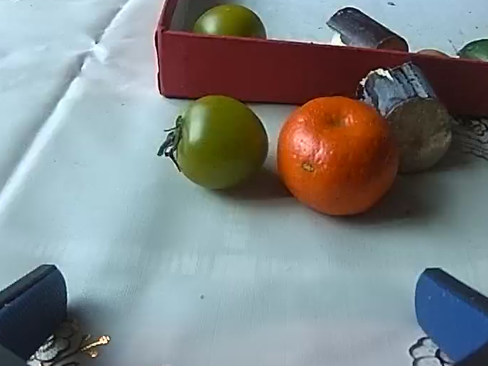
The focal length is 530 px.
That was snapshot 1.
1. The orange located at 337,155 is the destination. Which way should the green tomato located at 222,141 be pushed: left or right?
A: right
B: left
A
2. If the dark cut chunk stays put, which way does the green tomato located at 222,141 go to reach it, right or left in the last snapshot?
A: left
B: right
B
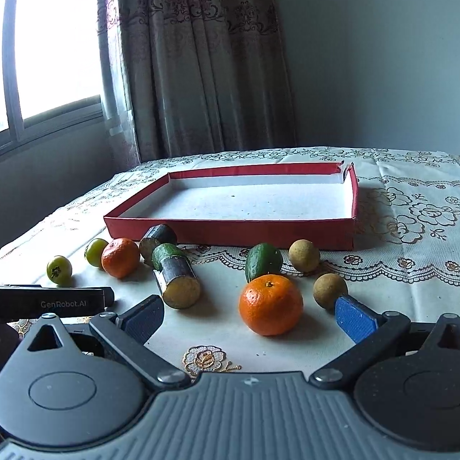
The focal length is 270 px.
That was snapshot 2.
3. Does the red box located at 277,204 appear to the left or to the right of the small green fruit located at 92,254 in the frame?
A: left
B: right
B
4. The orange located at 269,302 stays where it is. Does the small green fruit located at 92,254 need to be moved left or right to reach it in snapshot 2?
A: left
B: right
B
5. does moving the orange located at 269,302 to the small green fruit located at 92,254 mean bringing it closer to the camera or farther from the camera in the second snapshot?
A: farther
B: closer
A
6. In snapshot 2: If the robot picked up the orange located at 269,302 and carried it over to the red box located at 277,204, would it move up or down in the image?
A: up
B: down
A
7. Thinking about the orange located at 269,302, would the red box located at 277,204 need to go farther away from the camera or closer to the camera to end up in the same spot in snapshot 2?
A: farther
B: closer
B
